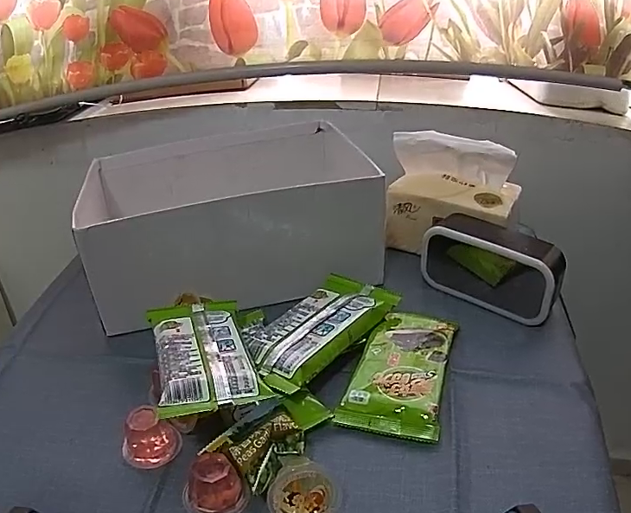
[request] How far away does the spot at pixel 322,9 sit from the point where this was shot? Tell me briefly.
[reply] Measured from the camera, the spot at pixel 322,9 is 25.4in away.
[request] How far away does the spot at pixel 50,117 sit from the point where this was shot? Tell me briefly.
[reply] Measured from the camera, the spot at pixel 50,117 is 30.0in away.
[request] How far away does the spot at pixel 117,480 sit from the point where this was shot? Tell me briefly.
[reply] Measured from the camera, the spot at pixel 117,480 is 13.4in away.
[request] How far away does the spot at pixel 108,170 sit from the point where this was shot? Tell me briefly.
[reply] Measured from the camera, the spot at pixel 108,170 is 24.0in away.
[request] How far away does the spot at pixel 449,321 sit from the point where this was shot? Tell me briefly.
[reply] Measured from the camera, the spot at pixel 449,321 is 18.2in away.
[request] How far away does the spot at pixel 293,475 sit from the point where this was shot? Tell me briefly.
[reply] Measured from the camera, the spot at pixel 293,475 is 12.0in away.
